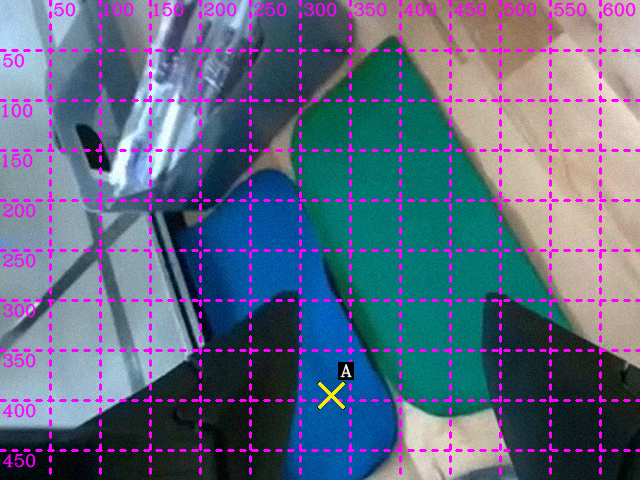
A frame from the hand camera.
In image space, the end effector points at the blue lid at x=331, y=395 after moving down.
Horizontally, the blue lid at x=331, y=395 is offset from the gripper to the left.
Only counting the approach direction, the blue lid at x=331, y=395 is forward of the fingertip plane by 16.0 cm.
